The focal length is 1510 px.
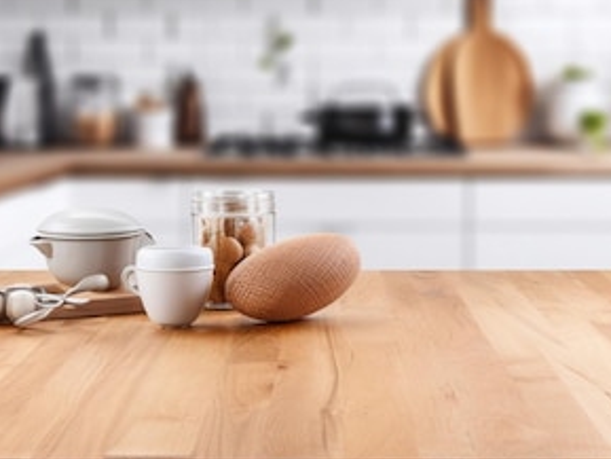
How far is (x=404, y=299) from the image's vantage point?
5.31 feet

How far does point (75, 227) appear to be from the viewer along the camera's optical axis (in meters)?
1.64

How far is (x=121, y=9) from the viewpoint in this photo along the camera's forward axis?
16.2ft

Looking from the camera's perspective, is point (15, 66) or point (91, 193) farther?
point (15, 66)

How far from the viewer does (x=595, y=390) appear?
1.13m

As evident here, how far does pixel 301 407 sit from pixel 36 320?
474mm

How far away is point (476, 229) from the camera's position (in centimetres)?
409

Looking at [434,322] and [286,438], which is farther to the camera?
[434,322]

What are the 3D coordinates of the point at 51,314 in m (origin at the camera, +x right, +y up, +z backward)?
(-0.25, -0.08, -1.50)

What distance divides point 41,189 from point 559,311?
265 centimetres

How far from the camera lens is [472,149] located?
4724 mm

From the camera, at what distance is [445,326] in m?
1.43

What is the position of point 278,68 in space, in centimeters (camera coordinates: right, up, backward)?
(-9, 53, -495)

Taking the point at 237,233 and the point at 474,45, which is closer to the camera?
the point at 237,233

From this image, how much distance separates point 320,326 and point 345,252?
0.08m

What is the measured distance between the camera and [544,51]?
4.93m

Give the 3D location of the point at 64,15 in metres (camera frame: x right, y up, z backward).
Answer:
(-0.79, 0.70, -4.94)

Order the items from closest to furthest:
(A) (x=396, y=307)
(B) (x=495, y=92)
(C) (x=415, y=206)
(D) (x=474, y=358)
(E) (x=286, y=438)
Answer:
1. (E) (x=286, y=438)
2. (D) (x=474, y=358)
3. (A) (x=396, y=307)
4. (C) (x=415, y=206)
5. (B) (x=495, y=92)

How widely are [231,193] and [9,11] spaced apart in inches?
140

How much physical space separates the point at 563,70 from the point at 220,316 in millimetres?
3564

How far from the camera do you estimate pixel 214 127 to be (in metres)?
4.98

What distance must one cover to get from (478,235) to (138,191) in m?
0.94

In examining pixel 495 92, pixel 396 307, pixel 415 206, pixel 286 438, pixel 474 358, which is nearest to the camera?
pixel 286 438
